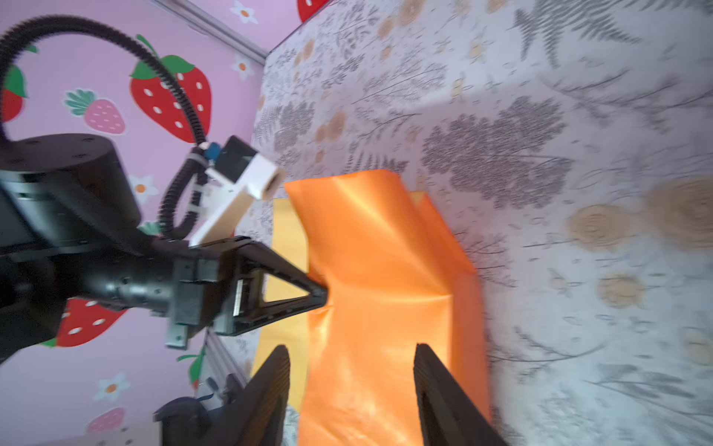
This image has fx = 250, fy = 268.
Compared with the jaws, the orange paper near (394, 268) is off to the right.
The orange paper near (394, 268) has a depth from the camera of 0.165m.
